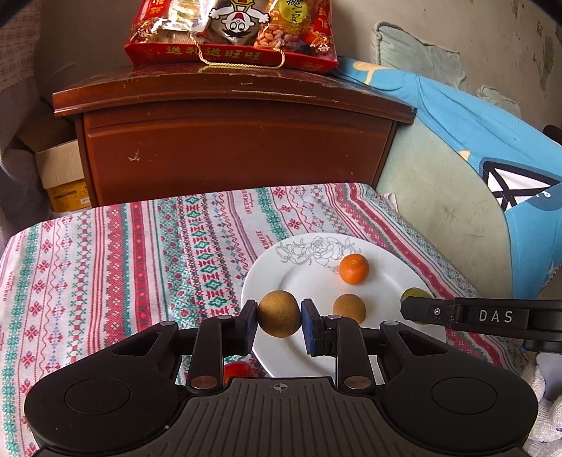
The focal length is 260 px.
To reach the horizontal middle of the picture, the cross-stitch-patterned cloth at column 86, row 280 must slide right.
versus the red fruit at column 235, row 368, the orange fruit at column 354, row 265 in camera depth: farther
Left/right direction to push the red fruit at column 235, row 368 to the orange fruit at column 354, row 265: right.
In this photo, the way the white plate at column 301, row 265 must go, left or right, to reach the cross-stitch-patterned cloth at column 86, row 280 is left.
